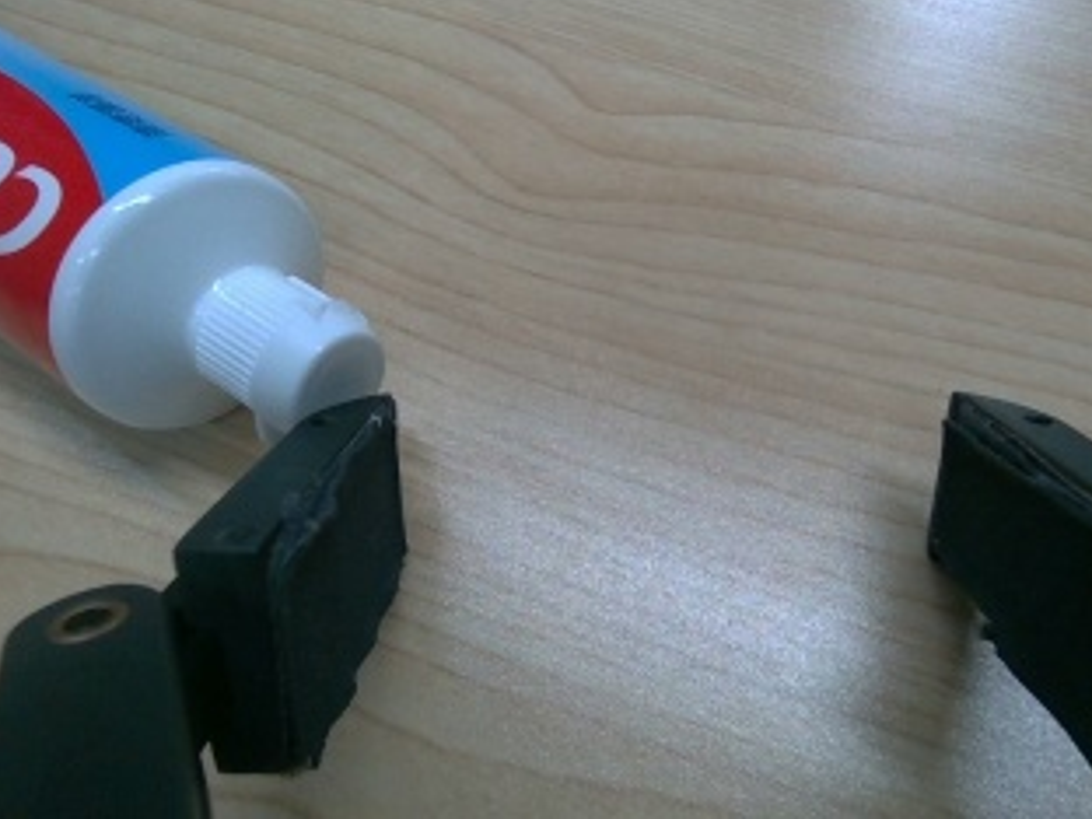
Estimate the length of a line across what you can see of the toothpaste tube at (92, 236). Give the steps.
Actual span ≈ 3.4 cm
Opposite edges: (29, 353), (156, 119)
Span in pixels = √((156 - 29)² + (353 - 119)²) = 266 px
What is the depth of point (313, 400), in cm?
9.5
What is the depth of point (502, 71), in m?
0.16
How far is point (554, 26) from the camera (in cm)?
16.3
